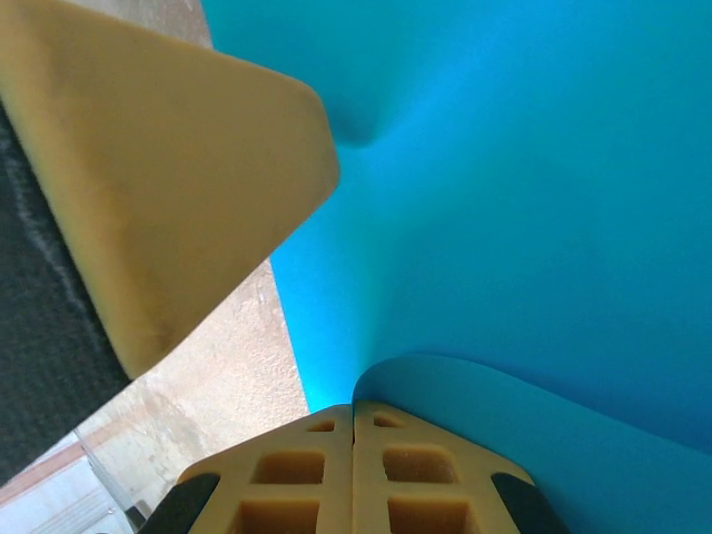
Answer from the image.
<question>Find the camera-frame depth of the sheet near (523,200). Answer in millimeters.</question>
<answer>55 millimeters</answer>
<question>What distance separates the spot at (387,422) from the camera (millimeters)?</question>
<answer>82 millimeters</answer>
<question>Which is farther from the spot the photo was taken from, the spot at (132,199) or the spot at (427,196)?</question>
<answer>the spot at (427,196)</answer>
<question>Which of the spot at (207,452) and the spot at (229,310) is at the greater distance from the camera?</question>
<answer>the spot at (207,452)</answer>
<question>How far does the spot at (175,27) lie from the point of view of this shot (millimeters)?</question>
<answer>91 millimeters</answer>
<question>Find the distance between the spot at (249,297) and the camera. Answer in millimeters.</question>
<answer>113 millimeters</answer>
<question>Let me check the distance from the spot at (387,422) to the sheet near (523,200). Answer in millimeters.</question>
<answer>48 millimeters</answer>
